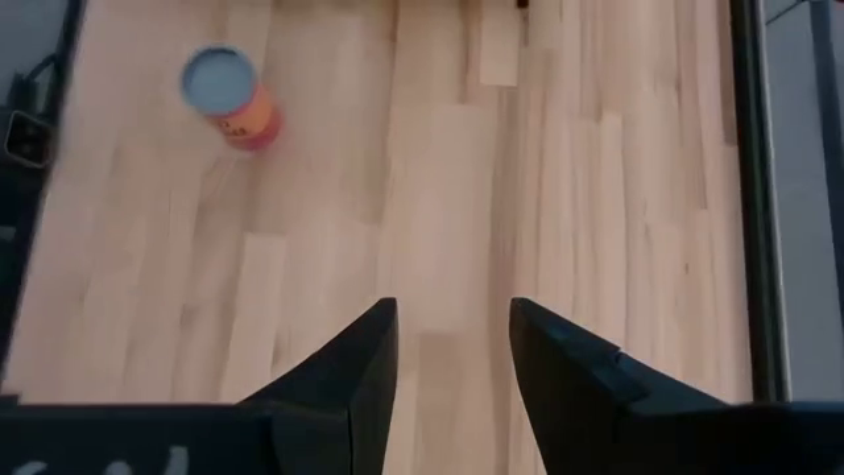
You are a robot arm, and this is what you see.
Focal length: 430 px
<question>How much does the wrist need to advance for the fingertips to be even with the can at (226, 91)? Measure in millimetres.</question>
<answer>Approximately 299 millimetres</answer>
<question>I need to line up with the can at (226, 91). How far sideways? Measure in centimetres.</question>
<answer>Left 17.8 centimetres</answer>
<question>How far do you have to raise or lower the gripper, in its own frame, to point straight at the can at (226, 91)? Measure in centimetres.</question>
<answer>Up 4.6 centimetres</answer>
